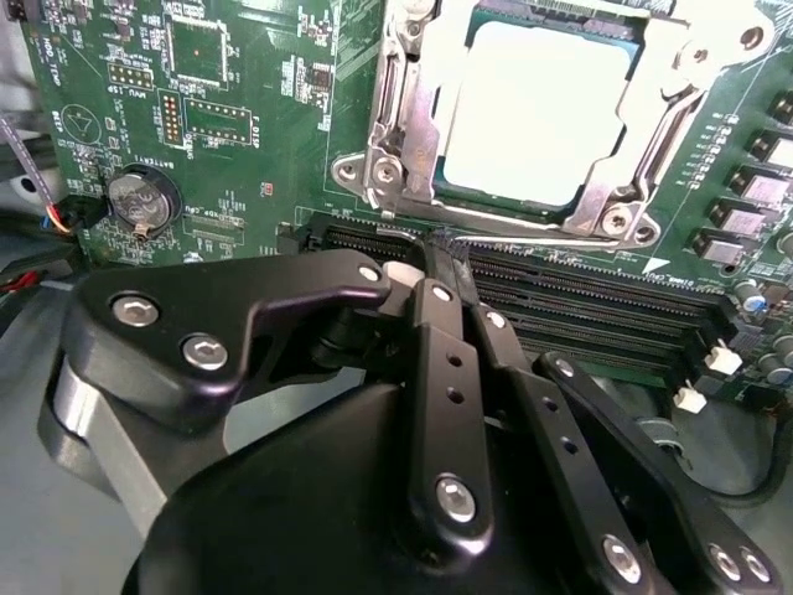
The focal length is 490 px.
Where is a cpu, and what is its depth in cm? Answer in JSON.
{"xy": [534, 112], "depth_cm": 12.7}
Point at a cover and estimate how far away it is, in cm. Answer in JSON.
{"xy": [423, 139], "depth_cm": 13.5}
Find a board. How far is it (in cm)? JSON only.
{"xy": [248, 161], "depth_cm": 15.3}
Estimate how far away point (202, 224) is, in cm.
16.9
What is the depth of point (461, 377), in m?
0.093
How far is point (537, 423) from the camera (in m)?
0.090
